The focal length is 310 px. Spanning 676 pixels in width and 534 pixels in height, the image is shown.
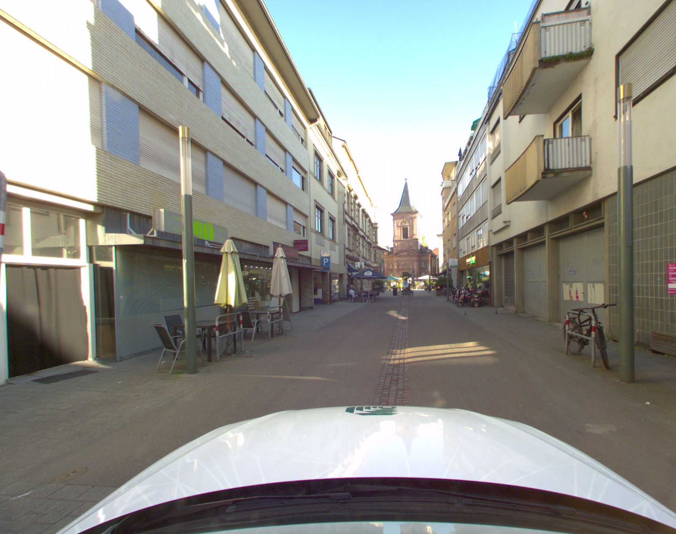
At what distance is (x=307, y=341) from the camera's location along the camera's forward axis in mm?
8726

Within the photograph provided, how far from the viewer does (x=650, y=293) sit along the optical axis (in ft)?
19.9

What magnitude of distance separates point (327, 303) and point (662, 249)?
820 inches

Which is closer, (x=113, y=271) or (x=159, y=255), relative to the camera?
(x=113, y=271)

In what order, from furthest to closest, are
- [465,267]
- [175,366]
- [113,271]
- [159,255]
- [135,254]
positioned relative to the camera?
[465,267] → [159,255] → [135,254] → [113,271] → [175,366]

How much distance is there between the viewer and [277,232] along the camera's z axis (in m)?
15.3

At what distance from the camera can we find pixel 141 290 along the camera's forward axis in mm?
7673

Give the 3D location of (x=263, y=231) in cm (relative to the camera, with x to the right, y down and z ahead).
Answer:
(-313, -147, 1403)

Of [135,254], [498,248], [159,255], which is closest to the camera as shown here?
[135,254]

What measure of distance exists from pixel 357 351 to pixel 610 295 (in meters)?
6.67

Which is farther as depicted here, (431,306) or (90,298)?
(431,306)

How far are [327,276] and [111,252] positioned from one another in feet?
60.6

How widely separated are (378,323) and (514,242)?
809 centimetres

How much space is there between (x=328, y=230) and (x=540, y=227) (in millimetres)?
16482

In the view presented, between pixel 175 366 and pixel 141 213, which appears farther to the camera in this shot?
pixel 141 213

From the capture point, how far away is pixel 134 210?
7624 millimetres

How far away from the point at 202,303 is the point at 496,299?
15.8m

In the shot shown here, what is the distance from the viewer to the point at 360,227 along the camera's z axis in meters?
42.8

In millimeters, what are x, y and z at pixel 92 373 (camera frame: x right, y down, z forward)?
(-4387, 1923, 5975)

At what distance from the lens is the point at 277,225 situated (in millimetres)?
15845

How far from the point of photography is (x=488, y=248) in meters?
18.9

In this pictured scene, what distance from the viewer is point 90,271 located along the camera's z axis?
7.04 metres

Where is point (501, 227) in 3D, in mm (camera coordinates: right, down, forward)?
(8644, -2078, 15835)
